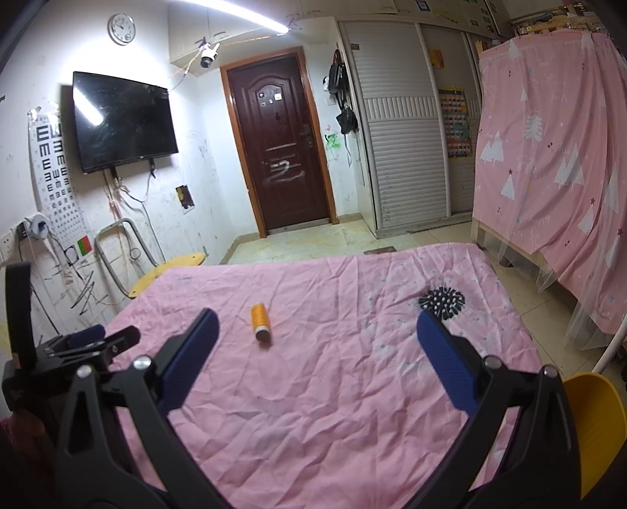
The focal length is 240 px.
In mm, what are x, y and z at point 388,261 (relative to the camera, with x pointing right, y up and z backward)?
(98, -20, -324)

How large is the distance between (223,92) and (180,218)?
1.511 meters

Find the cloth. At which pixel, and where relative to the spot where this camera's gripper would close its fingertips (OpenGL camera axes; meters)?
(442,302), offset (0.131, -0.023, -0.097)

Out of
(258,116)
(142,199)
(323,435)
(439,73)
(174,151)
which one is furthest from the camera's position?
(258,116)

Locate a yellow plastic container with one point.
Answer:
(596, 423)

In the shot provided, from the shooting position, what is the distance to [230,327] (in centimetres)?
26.0

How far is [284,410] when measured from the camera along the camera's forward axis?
0.510 ft

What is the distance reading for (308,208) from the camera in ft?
8.843

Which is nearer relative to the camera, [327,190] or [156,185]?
[156,185]

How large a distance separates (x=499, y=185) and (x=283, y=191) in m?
2.099

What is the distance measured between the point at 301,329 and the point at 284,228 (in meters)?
2.579

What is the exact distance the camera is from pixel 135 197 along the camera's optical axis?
43.26 inches

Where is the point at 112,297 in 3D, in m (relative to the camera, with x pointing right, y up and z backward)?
(-0.961, -0.239, -0.809)

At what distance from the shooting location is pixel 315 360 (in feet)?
0.655

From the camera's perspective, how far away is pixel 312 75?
2.030 metres

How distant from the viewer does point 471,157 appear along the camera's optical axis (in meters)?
1.881

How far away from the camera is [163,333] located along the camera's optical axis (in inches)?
10.35

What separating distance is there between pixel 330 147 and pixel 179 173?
1509 mm

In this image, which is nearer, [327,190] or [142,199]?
[142,199]
